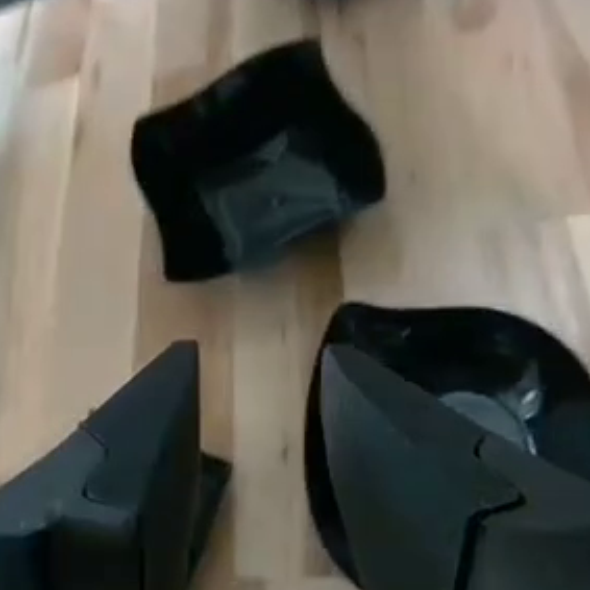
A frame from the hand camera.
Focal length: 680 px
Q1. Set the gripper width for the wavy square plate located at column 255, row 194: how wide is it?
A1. It's about 87 millimetres across.

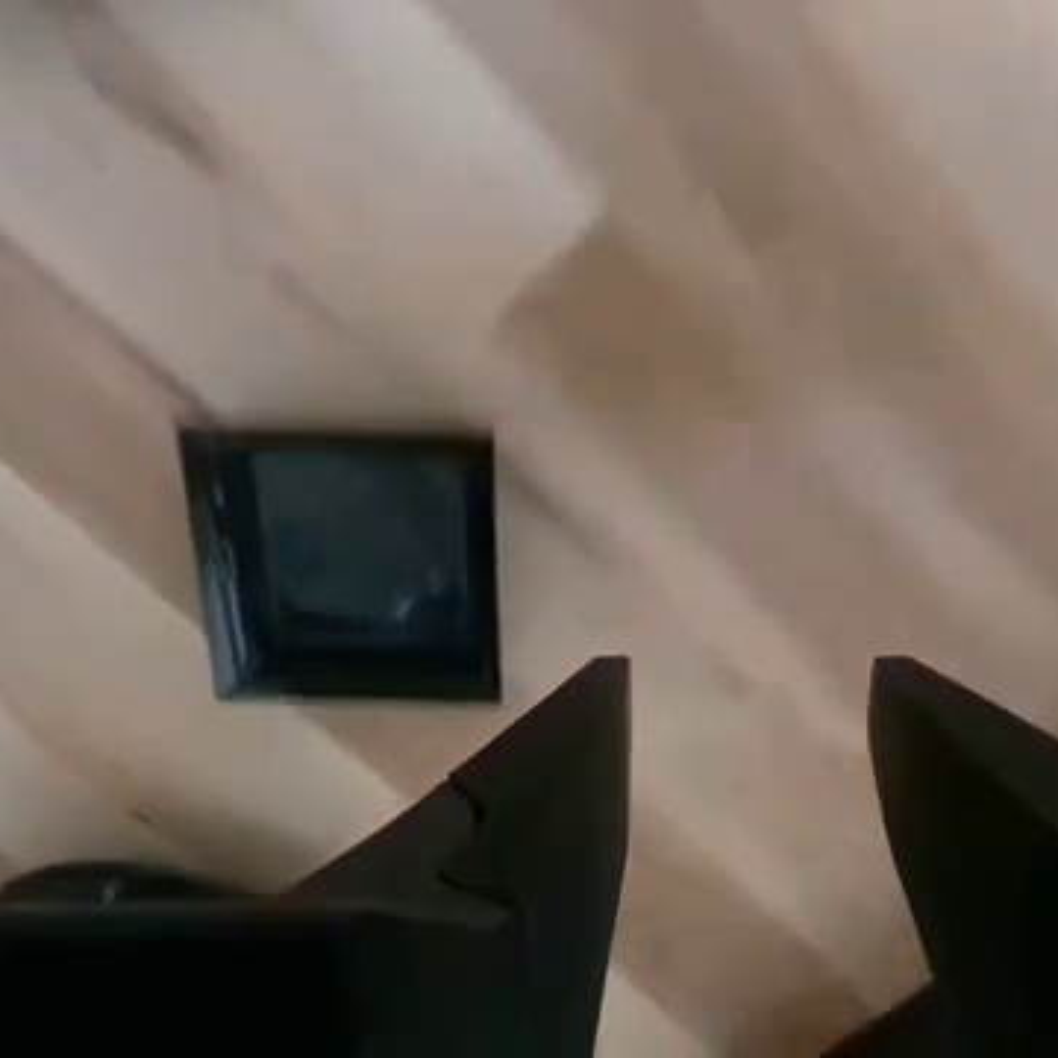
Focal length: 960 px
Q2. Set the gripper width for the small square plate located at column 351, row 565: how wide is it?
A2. It's about 67 millimetres across.

